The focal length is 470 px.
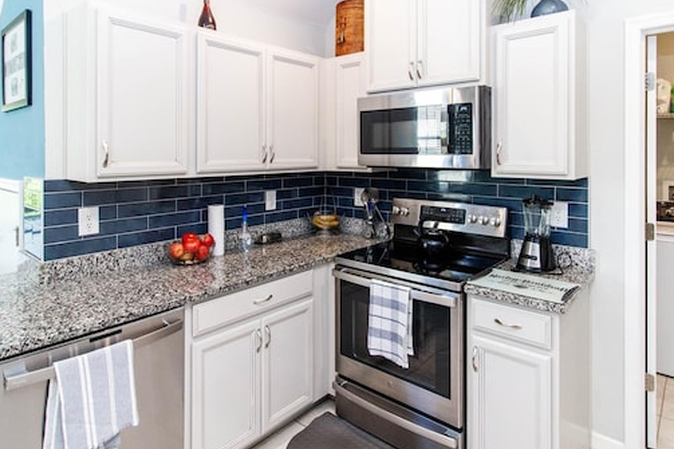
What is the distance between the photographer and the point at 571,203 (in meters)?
2.24

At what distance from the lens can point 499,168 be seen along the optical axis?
2.19m

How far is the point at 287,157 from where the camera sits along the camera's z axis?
8.97ft

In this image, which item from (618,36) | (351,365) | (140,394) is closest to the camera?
(140,394)

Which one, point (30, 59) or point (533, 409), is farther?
point (30, 59)

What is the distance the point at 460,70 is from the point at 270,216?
4.90 feet

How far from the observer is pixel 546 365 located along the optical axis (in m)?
1.79

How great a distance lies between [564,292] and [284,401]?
4.67 feet

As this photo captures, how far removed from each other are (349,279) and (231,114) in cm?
104

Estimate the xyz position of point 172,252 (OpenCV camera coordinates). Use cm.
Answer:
(-82, 14, 237)

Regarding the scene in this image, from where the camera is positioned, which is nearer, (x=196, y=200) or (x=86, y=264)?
(x=86, y=264)

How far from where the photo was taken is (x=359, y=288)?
240cm

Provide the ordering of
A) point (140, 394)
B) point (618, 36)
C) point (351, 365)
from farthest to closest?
point (351, 365) → point (618, 36) → point (140, 394)

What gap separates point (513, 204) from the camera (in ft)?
7.96

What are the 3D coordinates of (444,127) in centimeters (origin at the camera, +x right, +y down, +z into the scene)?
(52, -46, 224)

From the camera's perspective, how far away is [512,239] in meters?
2.44

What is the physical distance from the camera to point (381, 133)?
2.53m

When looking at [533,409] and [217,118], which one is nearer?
[533,409]

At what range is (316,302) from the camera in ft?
8.25

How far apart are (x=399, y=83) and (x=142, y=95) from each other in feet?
4.08

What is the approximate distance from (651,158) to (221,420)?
2.24 m

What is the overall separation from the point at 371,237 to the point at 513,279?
1171 mm

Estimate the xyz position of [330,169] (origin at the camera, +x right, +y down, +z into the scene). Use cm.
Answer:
(-4, -34, 295)
